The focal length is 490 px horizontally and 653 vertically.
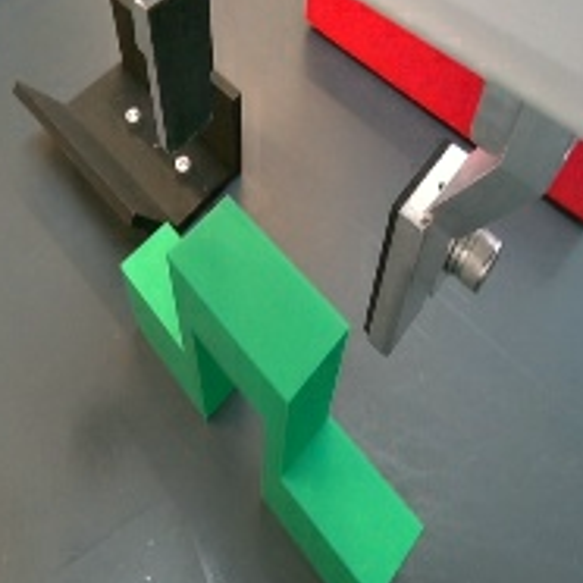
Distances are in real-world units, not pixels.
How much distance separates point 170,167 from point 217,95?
51 millimetres

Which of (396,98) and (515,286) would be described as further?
(396,98)

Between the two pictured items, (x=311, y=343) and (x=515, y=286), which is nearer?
(x=311, y=343)

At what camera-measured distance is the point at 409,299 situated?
4.78 inches

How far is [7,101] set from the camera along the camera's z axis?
1.128 ft

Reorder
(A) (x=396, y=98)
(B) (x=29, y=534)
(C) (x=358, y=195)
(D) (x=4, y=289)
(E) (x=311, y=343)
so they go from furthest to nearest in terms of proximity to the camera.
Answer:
(A) (x=396, y=98)
(C) (x=358, y=195)
(D) (x=4, y=289)
(B) (x=29, y=534)
(E) (x=311, y=343)

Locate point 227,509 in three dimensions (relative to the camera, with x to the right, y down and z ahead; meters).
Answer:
(-0.031, 0.080, 0.233)

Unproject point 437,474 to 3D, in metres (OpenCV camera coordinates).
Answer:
(0.072, 0.069, 0.249)

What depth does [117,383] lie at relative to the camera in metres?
0.257

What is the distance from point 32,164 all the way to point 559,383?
1.114 ft

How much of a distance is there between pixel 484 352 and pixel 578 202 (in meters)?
0.102

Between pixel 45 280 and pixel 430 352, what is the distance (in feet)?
0.743

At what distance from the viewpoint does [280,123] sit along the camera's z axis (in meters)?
0.348

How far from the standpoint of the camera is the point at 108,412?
9.84 inches

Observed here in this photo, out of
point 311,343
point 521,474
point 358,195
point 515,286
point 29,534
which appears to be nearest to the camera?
point 311,343

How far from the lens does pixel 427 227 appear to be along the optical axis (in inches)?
4.22

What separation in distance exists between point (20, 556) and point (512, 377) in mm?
261

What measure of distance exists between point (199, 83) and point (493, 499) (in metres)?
0.201

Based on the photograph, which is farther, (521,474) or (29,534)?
(521,474)

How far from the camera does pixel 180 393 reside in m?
0.258

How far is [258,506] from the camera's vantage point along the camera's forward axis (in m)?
0.235

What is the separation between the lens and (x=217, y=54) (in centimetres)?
37.7

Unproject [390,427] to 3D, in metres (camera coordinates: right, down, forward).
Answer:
(0.051, 0.053, 0.257)
